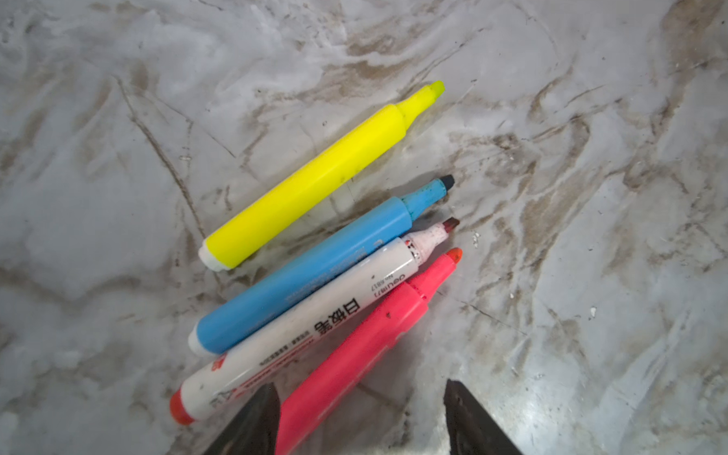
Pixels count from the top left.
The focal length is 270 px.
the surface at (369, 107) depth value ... 13.1 centimeters
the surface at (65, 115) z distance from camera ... 12.9 centimeters
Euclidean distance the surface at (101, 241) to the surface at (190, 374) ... 6.7 centimeters
